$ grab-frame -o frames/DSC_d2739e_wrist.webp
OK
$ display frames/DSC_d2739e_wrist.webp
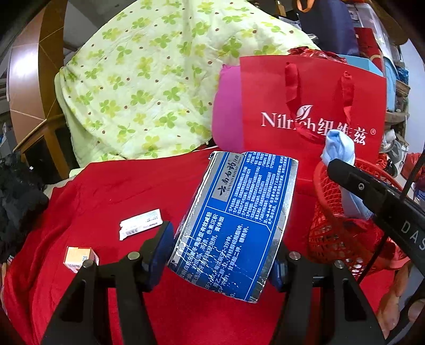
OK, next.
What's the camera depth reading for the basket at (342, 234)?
12.5 cm.

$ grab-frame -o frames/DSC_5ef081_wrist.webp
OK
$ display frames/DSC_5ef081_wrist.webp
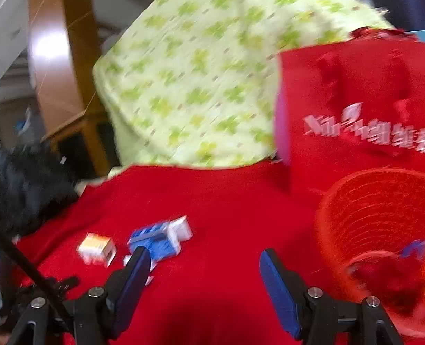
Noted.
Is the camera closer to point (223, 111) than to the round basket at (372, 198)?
Nope.

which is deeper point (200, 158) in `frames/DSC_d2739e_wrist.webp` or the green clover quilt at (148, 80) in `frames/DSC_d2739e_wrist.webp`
The green clover quilt at (148, 80) in `frames/DSC_d2739e_wrist.webp`.

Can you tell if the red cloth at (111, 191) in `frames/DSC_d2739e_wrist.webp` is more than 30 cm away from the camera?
Yep.

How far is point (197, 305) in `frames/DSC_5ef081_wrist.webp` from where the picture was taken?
26.5 cm.

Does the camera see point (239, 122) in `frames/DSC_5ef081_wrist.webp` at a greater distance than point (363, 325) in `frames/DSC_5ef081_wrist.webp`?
Yep.

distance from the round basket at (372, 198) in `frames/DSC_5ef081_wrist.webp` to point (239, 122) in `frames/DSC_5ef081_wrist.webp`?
79.6 cm.

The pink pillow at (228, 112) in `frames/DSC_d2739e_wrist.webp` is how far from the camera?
52.1 cm.

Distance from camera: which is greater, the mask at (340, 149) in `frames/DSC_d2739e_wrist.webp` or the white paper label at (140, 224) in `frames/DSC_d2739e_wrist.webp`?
The white paper label.

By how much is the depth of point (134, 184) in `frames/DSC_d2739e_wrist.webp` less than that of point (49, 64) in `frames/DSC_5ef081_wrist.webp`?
34.0 cm.

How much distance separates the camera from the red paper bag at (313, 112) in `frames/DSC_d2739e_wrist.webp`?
27.0 cm.

